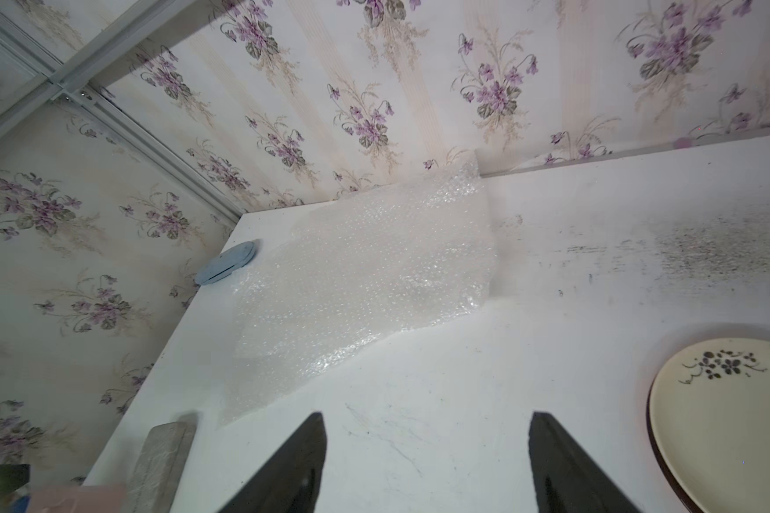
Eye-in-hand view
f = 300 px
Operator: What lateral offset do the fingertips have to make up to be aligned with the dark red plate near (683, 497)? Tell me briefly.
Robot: Estimate: 218 mm right.
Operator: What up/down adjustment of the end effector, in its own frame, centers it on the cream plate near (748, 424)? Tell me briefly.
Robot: It's 137 mm down.
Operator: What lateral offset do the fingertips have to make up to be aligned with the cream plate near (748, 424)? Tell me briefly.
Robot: Estimate: 273 mm right.
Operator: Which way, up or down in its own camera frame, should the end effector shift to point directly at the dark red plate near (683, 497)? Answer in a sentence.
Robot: Shift down, then it points at the dark red plate near (683, 497).
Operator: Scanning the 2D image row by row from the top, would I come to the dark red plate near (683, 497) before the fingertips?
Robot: No.
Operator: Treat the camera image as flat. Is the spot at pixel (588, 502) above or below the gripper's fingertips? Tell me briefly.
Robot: In the camera image, the spot at pixel (588, 502) is below the gripper's fingertips.
